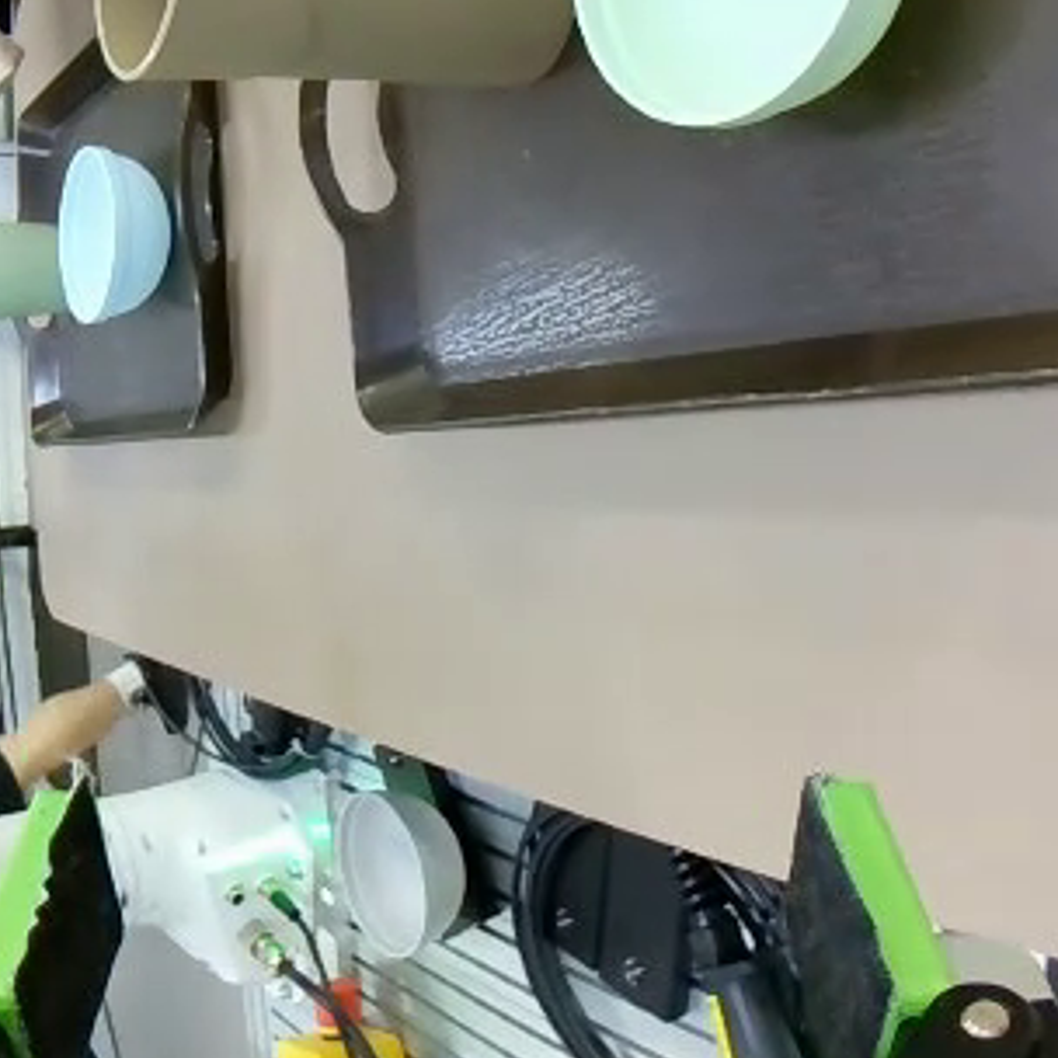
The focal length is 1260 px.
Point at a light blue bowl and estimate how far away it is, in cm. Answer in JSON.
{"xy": [113, 200], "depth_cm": 75.6}
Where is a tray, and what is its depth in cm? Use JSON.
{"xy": [1000, 210], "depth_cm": 31.4}
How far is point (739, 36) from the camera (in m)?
0.354
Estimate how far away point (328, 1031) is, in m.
0.925
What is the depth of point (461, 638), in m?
0.557
